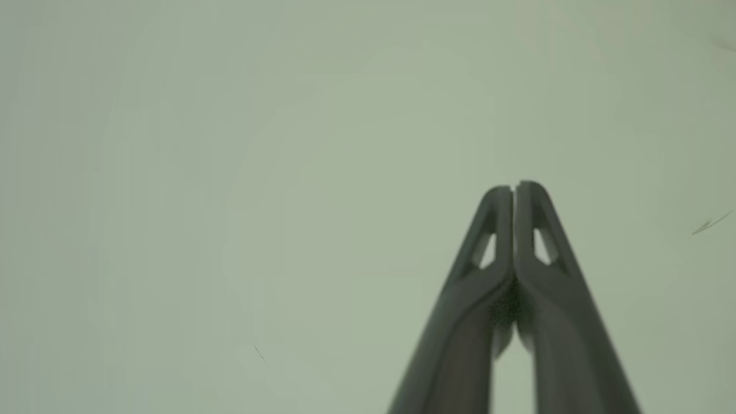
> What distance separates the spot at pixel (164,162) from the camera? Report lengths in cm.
Roughly 61.1 cm.
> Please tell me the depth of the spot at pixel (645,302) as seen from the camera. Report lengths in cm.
I'd say 69.4 cm.
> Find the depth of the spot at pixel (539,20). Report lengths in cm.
It's 47.9 cm away.
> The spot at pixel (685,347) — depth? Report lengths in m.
0.747 m from the camera.
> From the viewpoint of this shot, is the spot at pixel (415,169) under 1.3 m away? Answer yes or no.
yes
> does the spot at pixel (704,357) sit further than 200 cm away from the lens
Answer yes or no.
no
